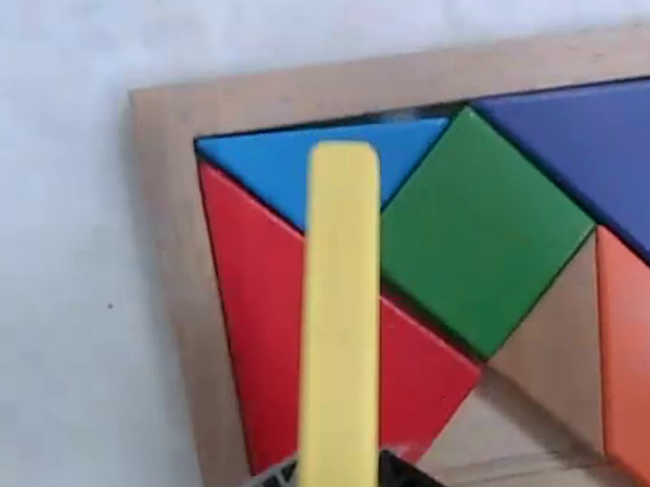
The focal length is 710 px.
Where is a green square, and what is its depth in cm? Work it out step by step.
Location: (482, 230)
Edges: (417, 307), (531, 165)
Apparent span = sqrt((531 - 417)**2 + (307 - 165)**2) = 182 px
Real span ~ 3.4 cm
Depth = focal length * real span / apparent span = 710 * 3.4 / 182 = 13.3 cm
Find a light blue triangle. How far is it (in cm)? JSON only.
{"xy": [267, 162], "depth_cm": 12.8}
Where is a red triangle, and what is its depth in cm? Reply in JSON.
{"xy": [261, 310], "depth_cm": 13.4}
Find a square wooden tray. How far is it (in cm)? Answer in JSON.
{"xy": [195, 288], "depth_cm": 13.0}
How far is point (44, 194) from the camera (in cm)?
12.5
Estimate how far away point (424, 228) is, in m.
0.13
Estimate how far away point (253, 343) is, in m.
0.14
